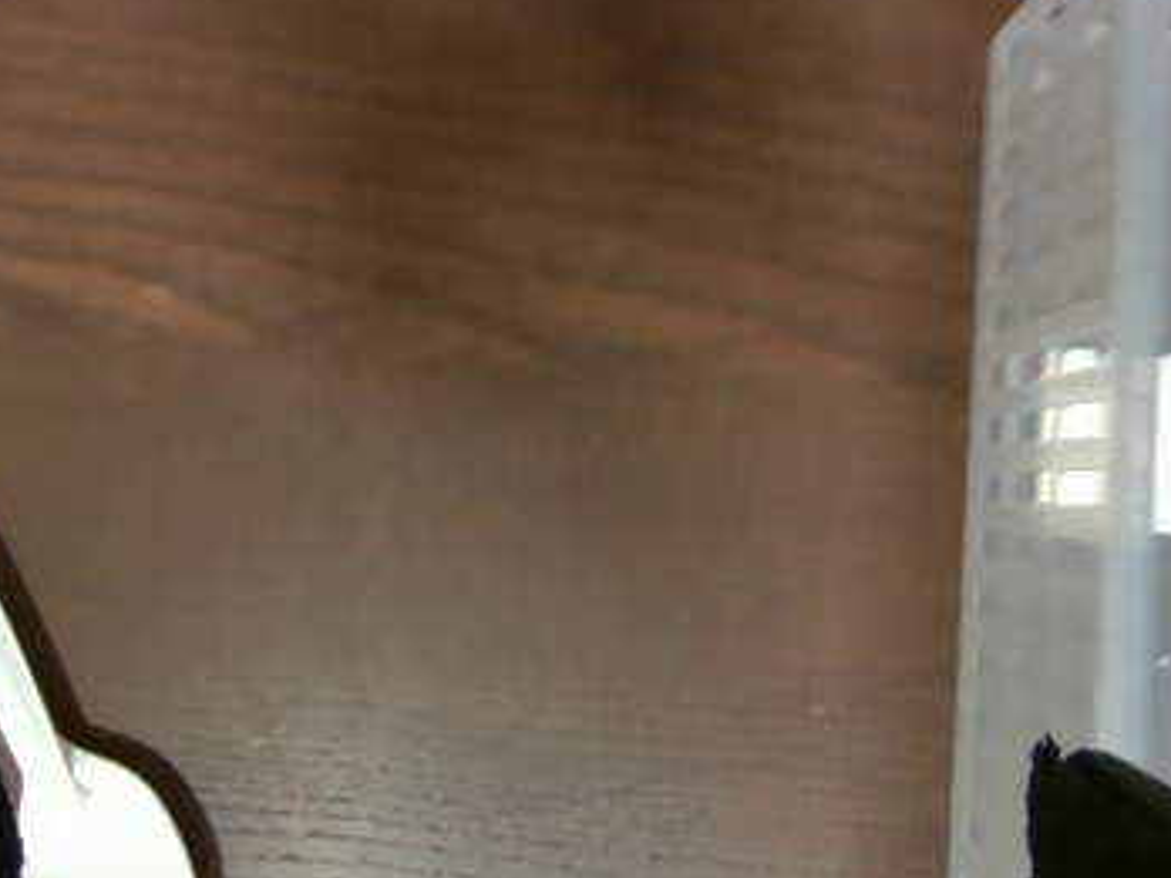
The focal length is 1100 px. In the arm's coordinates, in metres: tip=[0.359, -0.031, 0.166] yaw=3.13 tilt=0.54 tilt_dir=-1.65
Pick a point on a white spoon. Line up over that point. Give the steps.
White spoon: at (109, 876)
Spot straight below the gripper: (472, 618)
Gap right in the picture ≈ -0.086 m
Gap up in the picture ≈ -0.062 m
Picture right, in the arm's axes = (cos(yaw), sin(yaw)) = (cos(3.13), sin(3.13)) = (-1.000, 0.012)
Picture up, in the arm's axes = (-sin(yaw), cos(yaw)) = (-0.012, -1.000)
Move = gap right × picture right + gap up × picture up = -0.086 × (-1.000, 0.012) + (-0.062) × (-0.012, -1.000) = (0.087, 0.061) m
Target = tip + move = (0.359, -0.031) + (0.087, 0.061) = (0.446, 0.030) m
Length of the move = √(0.087² + 0.061²) = 0.106 m
Already lined up (within 0.02 m)? 0.106 ≥ 0.02, so no
